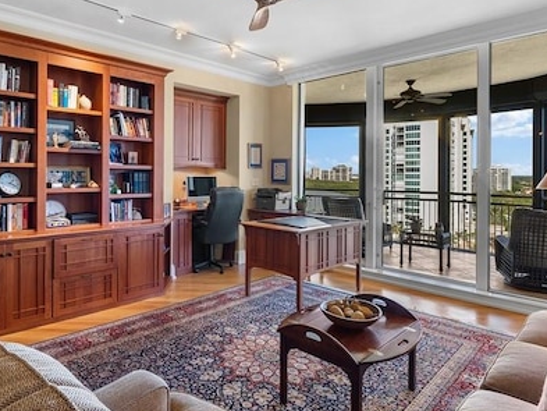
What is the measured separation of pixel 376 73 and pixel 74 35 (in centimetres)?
346

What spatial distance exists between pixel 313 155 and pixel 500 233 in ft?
8.10

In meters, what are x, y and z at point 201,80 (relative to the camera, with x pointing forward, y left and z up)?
(4.97, 0.95, 1.63)

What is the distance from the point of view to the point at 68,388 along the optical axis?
70cm

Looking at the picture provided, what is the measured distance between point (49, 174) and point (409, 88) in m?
4.44

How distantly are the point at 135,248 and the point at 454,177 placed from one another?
4.19m

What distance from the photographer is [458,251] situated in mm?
6128

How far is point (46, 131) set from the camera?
330 cm

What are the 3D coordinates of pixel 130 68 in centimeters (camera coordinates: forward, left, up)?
(376, 145, 137)

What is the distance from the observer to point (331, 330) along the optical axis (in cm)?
229

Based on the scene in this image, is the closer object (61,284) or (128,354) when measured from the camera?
(128,354)

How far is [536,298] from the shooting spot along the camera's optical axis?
422 cm

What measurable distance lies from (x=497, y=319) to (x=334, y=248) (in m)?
1.48

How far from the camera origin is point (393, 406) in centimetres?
241

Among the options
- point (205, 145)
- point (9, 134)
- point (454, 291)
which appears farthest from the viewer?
point (205, 145)

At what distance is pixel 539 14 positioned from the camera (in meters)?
3.74

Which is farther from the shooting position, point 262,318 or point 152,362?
point 262,318

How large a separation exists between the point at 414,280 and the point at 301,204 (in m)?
1.61

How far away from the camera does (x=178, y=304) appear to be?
382cm

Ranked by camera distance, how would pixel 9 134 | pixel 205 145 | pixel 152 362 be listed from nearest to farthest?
1. pixel 152 362
2. pixel 9 134
3. pixel 205 145

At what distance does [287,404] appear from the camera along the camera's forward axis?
2333 mm

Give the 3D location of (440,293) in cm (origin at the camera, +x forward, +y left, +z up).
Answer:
(459, -171, -90)
